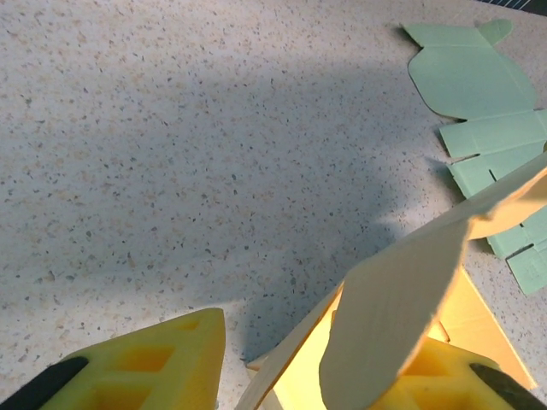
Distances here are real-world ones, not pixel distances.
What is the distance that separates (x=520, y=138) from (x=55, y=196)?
0.467 m

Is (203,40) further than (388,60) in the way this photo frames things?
No

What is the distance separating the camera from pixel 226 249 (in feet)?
0.715

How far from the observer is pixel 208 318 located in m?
0.082

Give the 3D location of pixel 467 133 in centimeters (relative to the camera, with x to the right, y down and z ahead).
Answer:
(20.6, -7.6, 35.2)

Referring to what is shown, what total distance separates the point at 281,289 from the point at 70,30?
0.781 feet

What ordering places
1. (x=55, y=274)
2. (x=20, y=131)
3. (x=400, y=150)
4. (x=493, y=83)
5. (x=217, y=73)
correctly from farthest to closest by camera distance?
(x=493, y=83) → (x=400, y=150) → (x=217, y=73) → (x=20, y=131) → (x=55, y=274)

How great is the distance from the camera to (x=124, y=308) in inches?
7.27

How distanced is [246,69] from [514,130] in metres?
0.326

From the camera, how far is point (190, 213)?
21.8cm

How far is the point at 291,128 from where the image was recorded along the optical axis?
27.5 cm

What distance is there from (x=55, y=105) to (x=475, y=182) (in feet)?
1.196

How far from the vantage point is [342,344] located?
0.079 m

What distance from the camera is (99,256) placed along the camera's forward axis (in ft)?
0.623

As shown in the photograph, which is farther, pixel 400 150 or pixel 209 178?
pixel 400 150

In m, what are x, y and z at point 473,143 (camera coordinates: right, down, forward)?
(0.213, -0.065, 0.350)

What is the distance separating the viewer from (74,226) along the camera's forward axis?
191 millimetres

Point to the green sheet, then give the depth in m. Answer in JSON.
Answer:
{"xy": [479, 77], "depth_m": 0.406}
